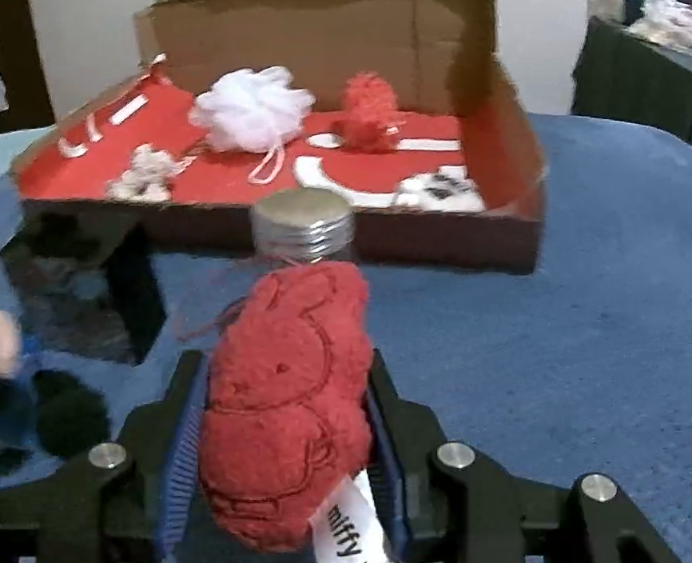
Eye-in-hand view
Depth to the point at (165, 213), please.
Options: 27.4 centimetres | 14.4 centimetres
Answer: 27.4 centimetres
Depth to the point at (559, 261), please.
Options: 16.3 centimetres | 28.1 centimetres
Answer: 28.1 centimetres
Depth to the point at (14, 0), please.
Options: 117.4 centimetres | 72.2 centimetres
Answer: 117.4 centimetres
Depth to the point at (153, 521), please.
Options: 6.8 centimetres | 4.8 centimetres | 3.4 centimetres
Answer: 6.8 centimetres
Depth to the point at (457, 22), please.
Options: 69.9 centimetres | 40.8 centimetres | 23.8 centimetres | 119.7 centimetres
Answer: 40.8 centimetres
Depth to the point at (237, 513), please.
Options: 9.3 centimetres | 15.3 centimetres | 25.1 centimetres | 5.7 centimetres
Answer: 9.3 centimetres
